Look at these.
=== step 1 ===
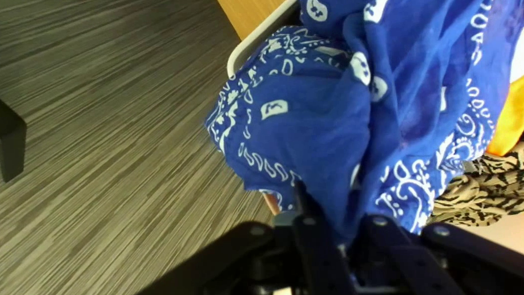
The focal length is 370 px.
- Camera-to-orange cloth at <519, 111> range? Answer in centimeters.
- 34.5 cm.
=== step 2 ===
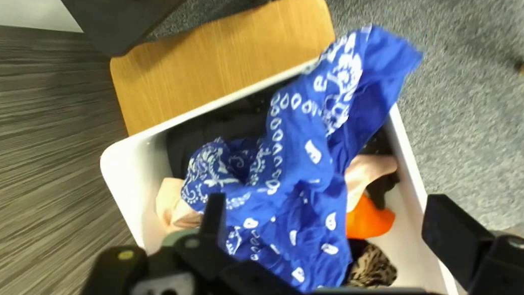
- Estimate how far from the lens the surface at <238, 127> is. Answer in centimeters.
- The camera is 41.6 cm from the surface at <238, 127>.
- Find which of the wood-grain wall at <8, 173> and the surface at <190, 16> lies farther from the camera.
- The surface at <190, 16> lies farther out.
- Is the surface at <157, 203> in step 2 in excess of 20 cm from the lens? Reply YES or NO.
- YES
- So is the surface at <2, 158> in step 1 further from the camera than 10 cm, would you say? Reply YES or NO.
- YES
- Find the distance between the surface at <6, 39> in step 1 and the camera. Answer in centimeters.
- Approximately 41.8 cm.
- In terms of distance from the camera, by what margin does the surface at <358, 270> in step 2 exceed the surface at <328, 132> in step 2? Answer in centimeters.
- It's 17.3 cm deeper.
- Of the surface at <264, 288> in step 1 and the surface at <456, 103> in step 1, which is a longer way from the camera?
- The surface at <456, 103> in step 1, I'd say.
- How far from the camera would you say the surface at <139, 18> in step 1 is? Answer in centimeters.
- 58.2 cm from the camera.
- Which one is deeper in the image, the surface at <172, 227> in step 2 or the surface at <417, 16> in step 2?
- The surface at <417, 16> in step 2 is farther.
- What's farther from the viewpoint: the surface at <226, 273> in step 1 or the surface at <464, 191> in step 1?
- The surface at <464, 191> in step 1, it's more distant.
